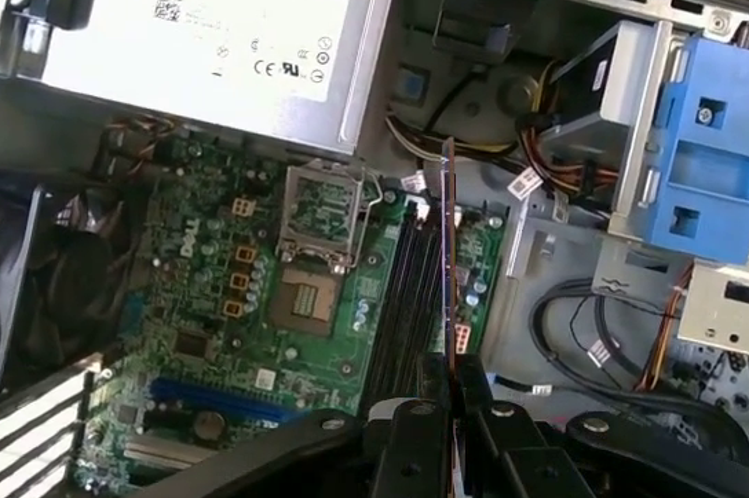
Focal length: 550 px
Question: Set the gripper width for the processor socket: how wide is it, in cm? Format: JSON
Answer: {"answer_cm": 4.1}

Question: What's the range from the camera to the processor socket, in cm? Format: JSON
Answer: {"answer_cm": 35.9}

